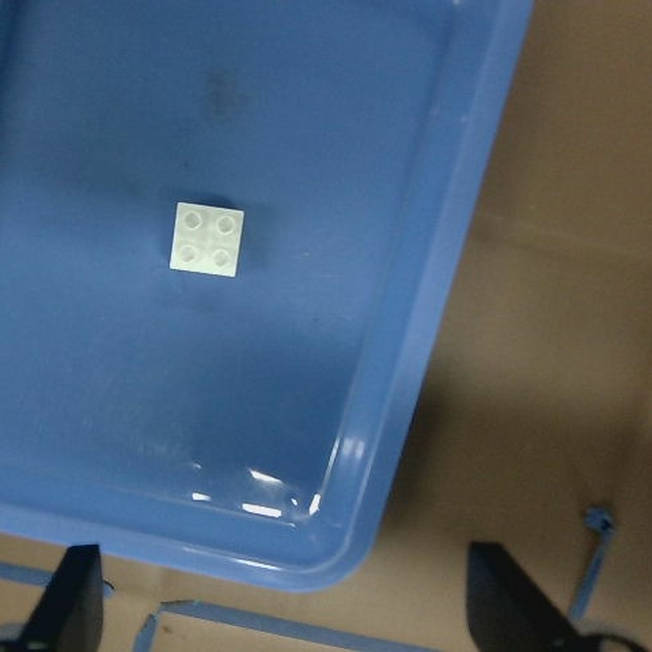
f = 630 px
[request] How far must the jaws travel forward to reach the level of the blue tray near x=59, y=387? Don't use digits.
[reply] twenty-one centimetres
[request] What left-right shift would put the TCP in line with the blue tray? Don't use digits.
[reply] twelve centimetres left
